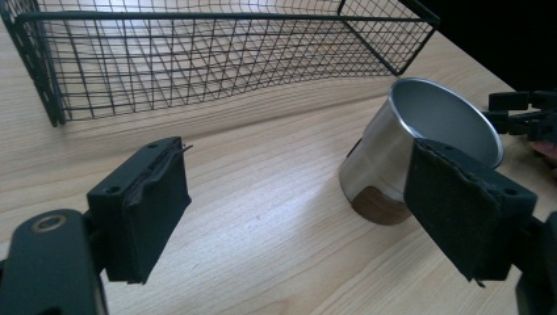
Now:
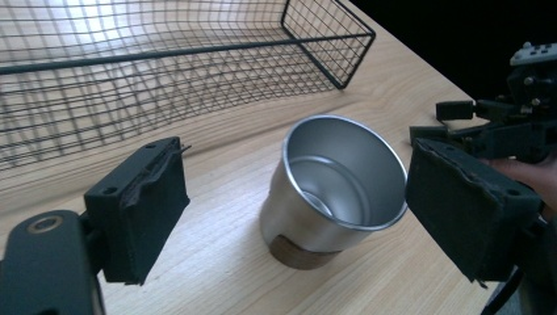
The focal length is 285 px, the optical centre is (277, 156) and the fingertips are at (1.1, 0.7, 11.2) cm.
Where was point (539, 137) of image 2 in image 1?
out of view
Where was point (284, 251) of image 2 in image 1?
[370, 202]
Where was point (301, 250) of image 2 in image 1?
[389, 199]
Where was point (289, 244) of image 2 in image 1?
[378, 194]
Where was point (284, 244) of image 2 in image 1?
[372, 195]
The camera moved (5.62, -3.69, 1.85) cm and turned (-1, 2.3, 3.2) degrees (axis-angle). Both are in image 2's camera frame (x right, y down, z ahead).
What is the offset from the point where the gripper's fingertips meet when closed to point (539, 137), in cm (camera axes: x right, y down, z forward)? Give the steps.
Same point in image 1: out of view, so can't triangulate
Depth ≈ 24.3 cm
Right of the camera ≈ 22.6 cm
Down from the camera ≈ -1.7 cm
From the fingertips = (right, down, depth) - fingertips = (22.6, -1.7, 24.3) - (1.1, 0.7, 11.2) = (21.5, -2.4, 13.1) cm
If I closed now, would that point be between the fingertips? no
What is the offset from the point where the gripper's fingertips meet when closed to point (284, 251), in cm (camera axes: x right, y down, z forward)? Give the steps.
Same point in image 1: (370, 202)
Lens distortion: small
Without the rotation = (370, 202) rotated by (1, -2.3, -3.2) degrees = (360, 192)
Parallax in x = 360 - 284 = 76 px
Pixels from centre = 360 - 277 = 83 px
Depth = (focal length * move right - pixels from centre * move ahead) / parallax = (285 * 5.62 - 83 * 1.85) / 76 = (1601.7 - 153.55) / 76 = 1448.15 / 76 = 19.1 cm
Right of the camera = (x - centre x) * depth / focal length = (284 - 277) * 19.1 / 285 = 0.5 cm
Down from the camera = (y - centre y) * depth / focal length = (251 - 156) * 19.1 / 285 = 6.4 cm
From the fingertips = (right, down, depth) - fingertips = (0.5, 6.4, 19.1) - (1.1, 0.7, 11.2) = (-0.6, 5.7, 7.9) cm
If I closed now, would that point be between the fingertips? no
